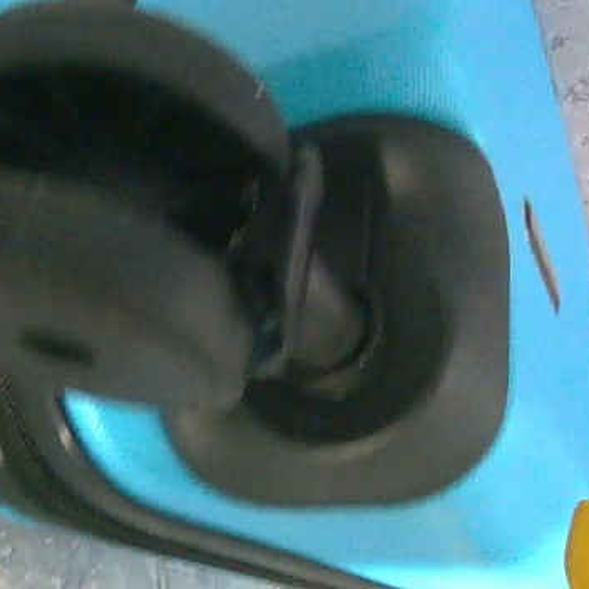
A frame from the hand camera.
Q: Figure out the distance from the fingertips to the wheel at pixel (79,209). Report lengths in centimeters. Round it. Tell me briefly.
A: Close to 5 centimeters.
